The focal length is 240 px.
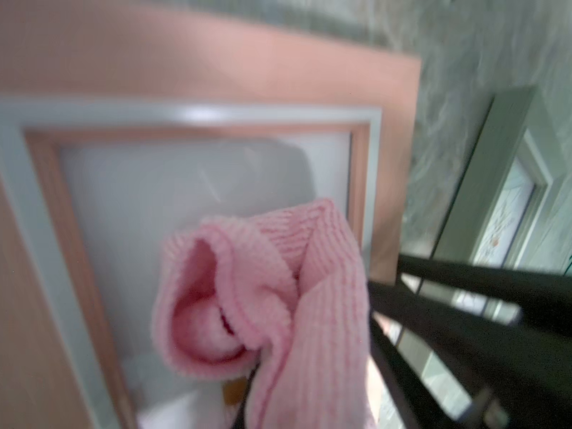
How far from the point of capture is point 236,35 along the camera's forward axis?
66mm

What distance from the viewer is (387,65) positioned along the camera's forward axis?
0.292ft

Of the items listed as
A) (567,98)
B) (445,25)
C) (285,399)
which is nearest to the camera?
(285,399)

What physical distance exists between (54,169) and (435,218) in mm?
188

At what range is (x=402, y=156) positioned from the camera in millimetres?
104

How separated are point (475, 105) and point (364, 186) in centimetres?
12.2

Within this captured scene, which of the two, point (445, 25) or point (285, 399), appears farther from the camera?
point (445, 25)

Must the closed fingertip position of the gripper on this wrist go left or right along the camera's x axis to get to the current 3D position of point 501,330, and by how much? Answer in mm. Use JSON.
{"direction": "right", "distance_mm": 62}

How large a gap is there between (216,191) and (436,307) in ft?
0.267

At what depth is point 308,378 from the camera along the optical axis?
58 millimetres

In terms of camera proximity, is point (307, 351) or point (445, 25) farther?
point (445, 25)

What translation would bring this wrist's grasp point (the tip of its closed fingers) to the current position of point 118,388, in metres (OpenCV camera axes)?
(-0.056, 0.003, -0.015)

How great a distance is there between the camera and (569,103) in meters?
0.239

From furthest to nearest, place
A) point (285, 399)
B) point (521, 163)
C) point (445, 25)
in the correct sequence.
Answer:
point (521, 163)
point (445, 25)
point (285, 399)

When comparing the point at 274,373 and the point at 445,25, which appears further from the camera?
the point at 445,25

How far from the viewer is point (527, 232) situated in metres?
0.224

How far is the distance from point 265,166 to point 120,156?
42 mm

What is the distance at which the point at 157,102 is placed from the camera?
61 millimetres

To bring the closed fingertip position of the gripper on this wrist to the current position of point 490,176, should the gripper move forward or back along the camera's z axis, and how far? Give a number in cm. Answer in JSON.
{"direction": "forward", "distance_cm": 6.2}

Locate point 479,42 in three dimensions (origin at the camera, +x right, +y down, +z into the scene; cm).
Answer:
(11.4, -9.5, 14.3)

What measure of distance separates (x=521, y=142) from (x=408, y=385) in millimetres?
175

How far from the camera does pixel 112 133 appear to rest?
0.059 meters

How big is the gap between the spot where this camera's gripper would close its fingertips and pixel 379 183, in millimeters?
75

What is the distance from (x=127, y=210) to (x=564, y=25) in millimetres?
325

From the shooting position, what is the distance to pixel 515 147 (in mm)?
153

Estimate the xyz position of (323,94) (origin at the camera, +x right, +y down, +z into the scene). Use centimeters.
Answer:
(1.2, -3.7, 8.0)

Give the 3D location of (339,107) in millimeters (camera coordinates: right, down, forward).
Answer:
(19, -35, 85)
